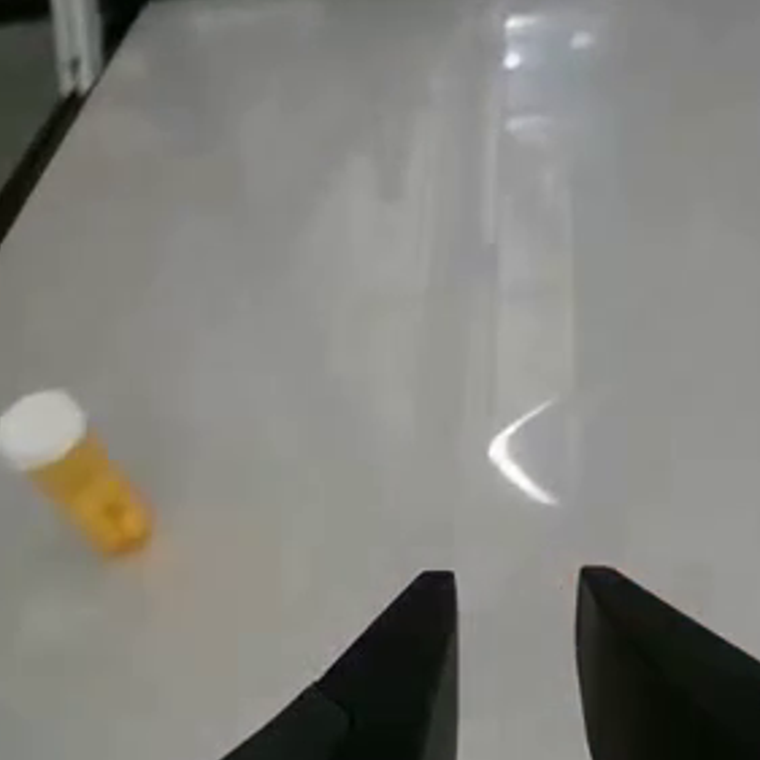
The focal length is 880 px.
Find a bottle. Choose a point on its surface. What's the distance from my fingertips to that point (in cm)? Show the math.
Where the fingertips would meet: at (535, 616), depth ≈ 10.9 cm
Bottle: at (50, 444), depth ≈ 26.6 cm
Ahead = object depth − fingertip depth = 26.6 − 10.9 = 15.7 cm
Right of the fingertips ≈ -13.1 cm
Down from the fingertips ≈ -2.5 cm
Straight-line distance = √(ahead² + right² + down²) = √(15.7² + (-13.1)² + (-2.5)²) = 20.6 cm
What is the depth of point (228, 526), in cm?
31.1
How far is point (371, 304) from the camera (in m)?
0.370
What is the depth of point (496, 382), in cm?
33.1
